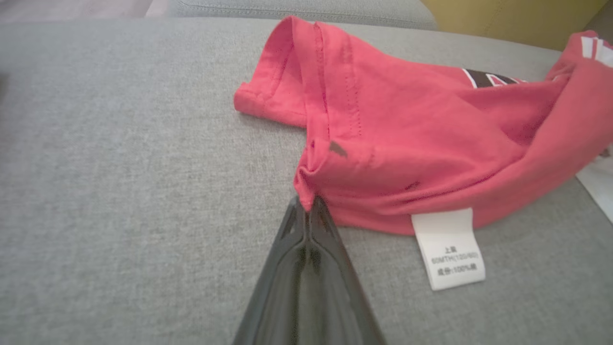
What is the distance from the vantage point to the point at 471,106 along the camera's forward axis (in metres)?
0.11

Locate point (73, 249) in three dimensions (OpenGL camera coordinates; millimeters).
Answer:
(-88, -25, -84)

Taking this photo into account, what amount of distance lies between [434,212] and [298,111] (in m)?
0.09

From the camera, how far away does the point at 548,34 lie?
469mm

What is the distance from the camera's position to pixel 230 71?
0.16 meters

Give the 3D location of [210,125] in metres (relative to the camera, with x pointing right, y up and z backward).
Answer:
(-0.053, 0.031, -0.128)

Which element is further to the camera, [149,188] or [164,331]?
[149,188]

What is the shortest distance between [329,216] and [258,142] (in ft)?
0.20

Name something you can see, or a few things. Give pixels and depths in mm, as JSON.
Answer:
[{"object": "white care label", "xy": [450, 249], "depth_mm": 99}]

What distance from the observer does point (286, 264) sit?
6.9cm

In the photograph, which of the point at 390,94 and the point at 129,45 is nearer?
the point at 390,94

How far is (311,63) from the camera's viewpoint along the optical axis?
12.6cm

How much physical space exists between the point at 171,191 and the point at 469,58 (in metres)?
0.29

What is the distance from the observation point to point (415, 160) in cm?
9.8

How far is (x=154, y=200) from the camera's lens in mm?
99

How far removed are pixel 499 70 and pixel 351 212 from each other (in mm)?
245

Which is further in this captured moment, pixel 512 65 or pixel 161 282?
pixel 512 65

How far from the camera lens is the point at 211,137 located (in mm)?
123
